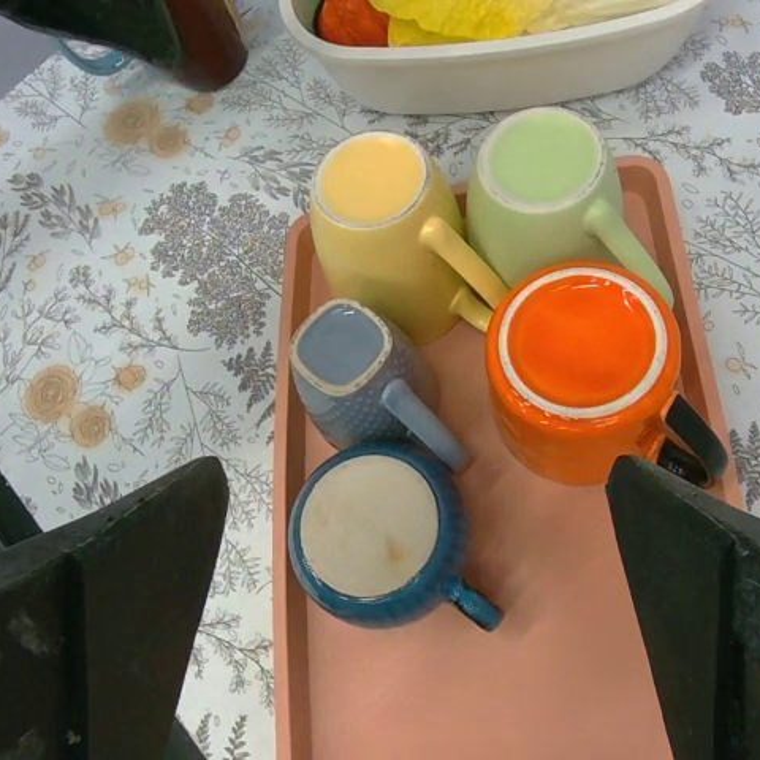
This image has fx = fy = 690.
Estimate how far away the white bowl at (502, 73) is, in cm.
43.0
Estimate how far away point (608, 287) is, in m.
0.297
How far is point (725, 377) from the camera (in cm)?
37.7
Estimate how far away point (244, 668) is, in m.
0.366
